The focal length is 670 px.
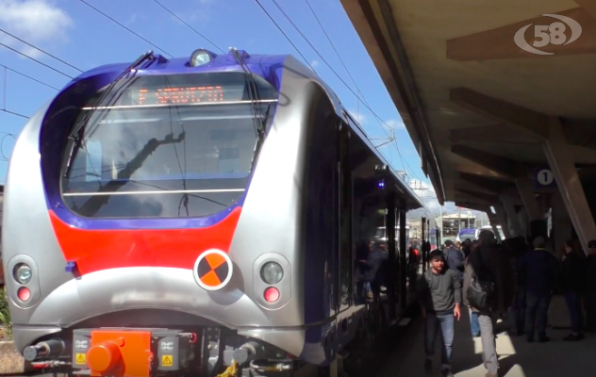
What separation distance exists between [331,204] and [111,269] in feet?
5.76

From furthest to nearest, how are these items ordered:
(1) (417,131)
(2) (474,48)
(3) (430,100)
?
(1) (417,131)
(3) (430,100)
(2) (474,48)

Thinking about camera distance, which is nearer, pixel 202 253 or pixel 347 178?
pixel 202 253

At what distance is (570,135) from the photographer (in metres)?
15.2

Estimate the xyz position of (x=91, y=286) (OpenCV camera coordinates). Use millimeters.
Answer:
(-1493, 704, 4844)

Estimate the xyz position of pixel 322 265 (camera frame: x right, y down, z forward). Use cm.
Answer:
(18, 57, 500)

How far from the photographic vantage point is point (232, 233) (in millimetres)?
4723

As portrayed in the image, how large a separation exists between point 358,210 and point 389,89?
5.19m

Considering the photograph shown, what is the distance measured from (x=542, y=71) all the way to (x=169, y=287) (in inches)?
315

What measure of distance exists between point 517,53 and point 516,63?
1.87m

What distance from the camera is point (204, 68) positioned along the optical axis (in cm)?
539

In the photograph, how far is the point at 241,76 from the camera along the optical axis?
17.4 ft

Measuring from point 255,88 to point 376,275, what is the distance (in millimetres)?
3619

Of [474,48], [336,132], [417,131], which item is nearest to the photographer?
[336,132]

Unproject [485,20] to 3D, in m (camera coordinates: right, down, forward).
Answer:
(2.39, -2.15, 8.59)

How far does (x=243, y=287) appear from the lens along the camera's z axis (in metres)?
4.67

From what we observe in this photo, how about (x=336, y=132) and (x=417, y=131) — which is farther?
(x=417, y=131)

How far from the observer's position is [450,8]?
26.7 feet

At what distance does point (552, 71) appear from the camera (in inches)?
416

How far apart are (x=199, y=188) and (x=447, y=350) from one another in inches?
185

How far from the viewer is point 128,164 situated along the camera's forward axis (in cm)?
530

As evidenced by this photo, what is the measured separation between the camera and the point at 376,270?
8.10 meters

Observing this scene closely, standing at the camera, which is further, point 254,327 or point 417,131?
point 417,131
